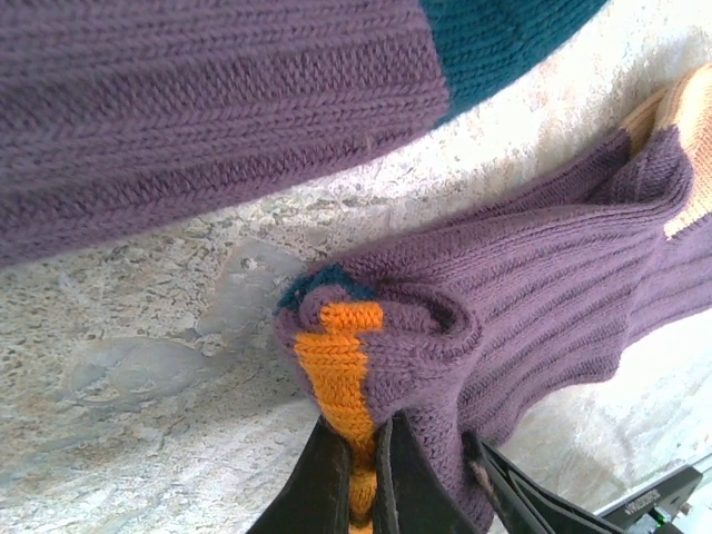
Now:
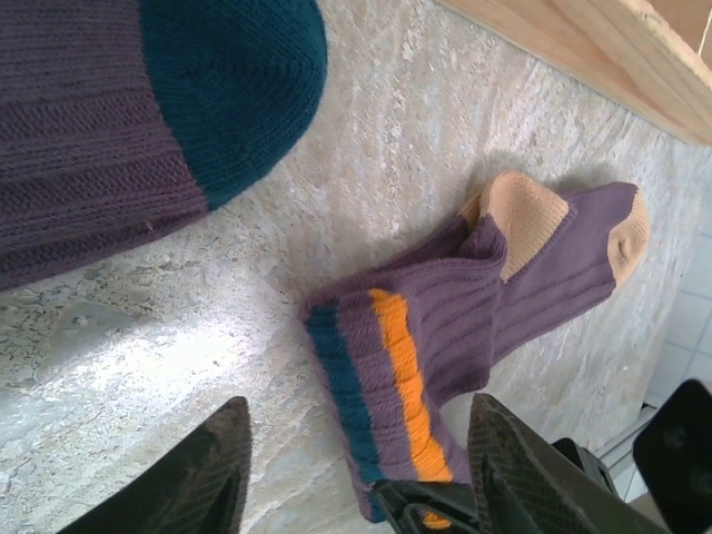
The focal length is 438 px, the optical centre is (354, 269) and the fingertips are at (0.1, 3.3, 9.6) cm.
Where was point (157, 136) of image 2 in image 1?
[403, 4]
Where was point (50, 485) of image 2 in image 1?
[201, 446]
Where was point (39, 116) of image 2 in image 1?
out of view
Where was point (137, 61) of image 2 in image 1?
out of view
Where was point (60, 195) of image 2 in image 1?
[266, 87]
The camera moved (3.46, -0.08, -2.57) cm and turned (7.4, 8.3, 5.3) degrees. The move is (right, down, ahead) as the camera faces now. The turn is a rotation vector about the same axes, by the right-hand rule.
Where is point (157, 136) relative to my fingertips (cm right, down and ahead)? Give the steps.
Same point in image 1: (403, 4)
Lens distortion: small
With the camera's turn undone = (403, 4) rotated by (-7.4, -8.3, -5.3) degrees = (318, 76)
Shift in x = 318 − 157 = 161 px
Pixels from centre = 318 − 354 = -36 px
Depth = (focal length × move right − pixels from centre × move ahead) ÷ shift = (438 × 3.46 − (-36) × (-2.57)) ÷ 161 = (1515.48 − 92.52) ÷ 161 = 1422.96 ÷ 161 = 8.8 cm
Right of the camera = (x − centre x) × depth ÷ focal length = (157 − 354) × 8.8 ÷ 438 = -4.0 cm
Down from the camera = (y − centre y) × depth ÷ focal length = (136 − 269) × 8.8 ÷ 438 = -2.7 cm
Offset = (right, down, depth) − fingertips = (-4.0, -2.7, 8.8) − (0.1, 3.3, 9.6) = (-4.1, -6.0, -0.8) cm
Would the fingertips close on that exact spot? no
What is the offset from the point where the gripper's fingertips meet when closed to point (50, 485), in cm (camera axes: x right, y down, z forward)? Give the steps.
Same point in image 1: (201, 446)
Lens distortion: small
With the camera's turn undone = (201, 446) rotated by (-7.4, -8.3, -5.3) degrees = (134, 549)
Shift in x = 134 − 50 = 84 px
Pixels from centre = 134 − 354 = -220 px
Depth = (focal length × move right − pixels from centre × move ahead) ÷ shift = (438 × 3.46 − (-220) × (-2.57)) ÷ 84 = (1515.48 − 565.4) ÷ 84 = 950.08 ÷ 84 = 11.3 cm
Right of the camera = (x − centre x) × depth ÷ focal length = (50 − 354) × 11.3 ÷ 438 = -7.8 cm
Down from the camera = (y − centre y) × depth ÷ focal length = (485 − 269) × 11.3 ÷ 438 = 5.6 cm
Offset = (right, down, depth) − fingertips = (-7.8, 5.6, 11.3) − (0.1, 3.3, 9.6) = (-7.9, 2.3, 1.7) cm
Would the fingertips close on that exact spot? no
